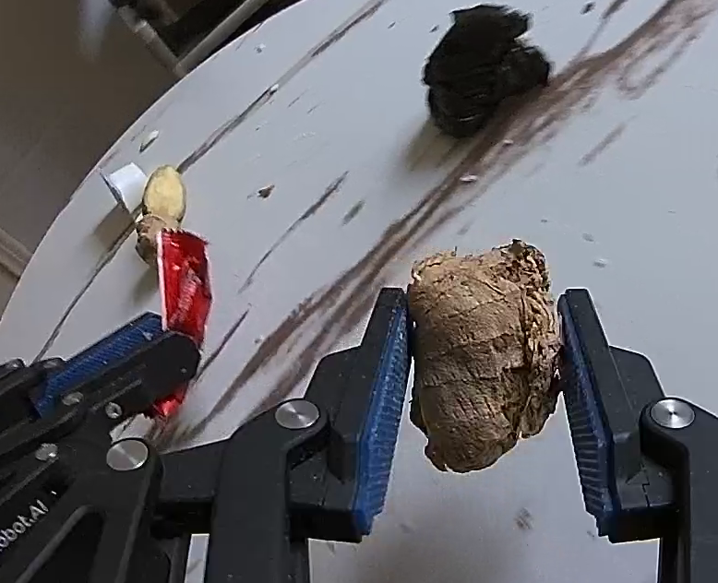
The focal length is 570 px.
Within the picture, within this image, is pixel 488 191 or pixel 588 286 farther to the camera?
pixel 488 191

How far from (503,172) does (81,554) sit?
7.23 inches

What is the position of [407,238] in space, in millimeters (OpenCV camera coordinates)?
(18, -20, 213)

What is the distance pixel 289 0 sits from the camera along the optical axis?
86.4 centimetres

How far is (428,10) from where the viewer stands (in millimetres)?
284

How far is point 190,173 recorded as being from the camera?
0.33 metres

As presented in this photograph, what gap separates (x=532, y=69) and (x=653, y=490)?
0.603ft

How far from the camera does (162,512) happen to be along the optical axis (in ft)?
0.26

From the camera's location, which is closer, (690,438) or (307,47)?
(690,438)

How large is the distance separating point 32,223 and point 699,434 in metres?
1.34

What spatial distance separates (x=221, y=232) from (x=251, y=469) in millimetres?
220

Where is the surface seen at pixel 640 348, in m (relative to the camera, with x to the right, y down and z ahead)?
(0.077, 0.019, 0.146)

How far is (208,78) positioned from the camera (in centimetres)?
39.8

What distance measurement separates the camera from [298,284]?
23.4 centimetres

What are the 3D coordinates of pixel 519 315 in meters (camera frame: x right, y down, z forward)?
(0.031, 0.005, 0.109)

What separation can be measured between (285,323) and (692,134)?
167 mm

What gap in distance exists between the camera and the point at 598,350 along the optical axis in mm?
92

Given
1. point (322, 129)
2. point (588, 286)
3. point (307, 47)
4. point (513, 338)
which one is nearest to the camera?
point (513, 338)

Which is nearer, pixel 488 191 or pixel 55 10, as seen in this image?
pixel 488 191

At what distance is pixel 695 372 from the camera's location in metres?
0.13

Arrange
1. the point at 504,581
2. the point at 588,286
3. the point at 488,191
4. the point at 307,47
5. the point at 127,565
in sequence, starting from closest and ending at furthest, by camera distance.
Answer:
1. the point at 127,565
2. the point at 504,581
3. the point at 588,286
4. the point at 488,191
5. the point at 307,47

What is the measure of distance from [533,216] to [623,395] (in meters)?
0.12

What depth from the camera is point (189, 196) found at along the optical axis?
1.048ft
